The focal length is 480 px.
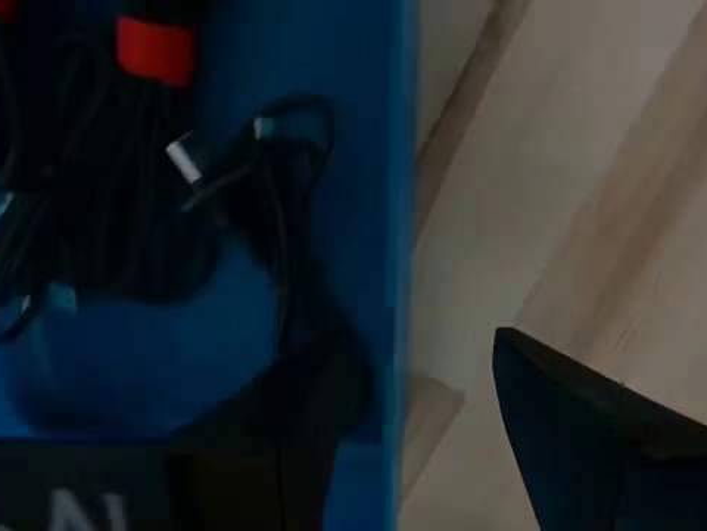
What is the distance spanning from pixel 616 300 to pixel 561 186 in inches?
1.77

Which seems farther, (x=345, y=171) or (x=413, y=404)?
(x=413, y=404)

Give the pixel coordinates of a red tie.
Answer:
(152,43)

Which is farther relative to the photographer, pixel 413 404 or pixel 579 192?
pixel 413 404

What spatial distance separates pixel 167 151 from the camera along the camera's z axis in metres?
0.171

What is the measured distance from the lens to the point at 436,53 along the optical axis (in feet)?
0.501

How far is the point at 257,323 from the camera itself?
19.6cm

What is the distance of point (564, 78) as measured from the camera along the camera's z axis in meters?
0.146

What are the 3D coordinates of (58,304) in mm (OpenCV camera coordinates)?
(-125, 17, 210)

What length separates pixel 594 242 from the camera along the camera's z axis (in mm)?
157

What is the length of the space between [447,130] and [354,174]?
0.116ft

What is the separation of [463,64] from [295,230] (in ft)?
0.264

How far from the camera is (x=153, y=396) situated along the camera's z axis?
0.216 metres

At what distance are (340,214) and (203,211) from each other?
0.050 m

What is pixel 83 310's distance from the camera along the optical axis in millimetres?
209

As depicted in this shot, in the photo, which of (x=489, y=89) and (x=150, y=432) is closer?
(x=489, y=89)

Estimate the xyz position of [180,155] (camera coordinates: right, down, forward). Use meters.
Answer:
(-0.060, -0.038, 0.170)

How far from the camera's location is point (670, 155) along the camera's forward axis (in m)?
0.144
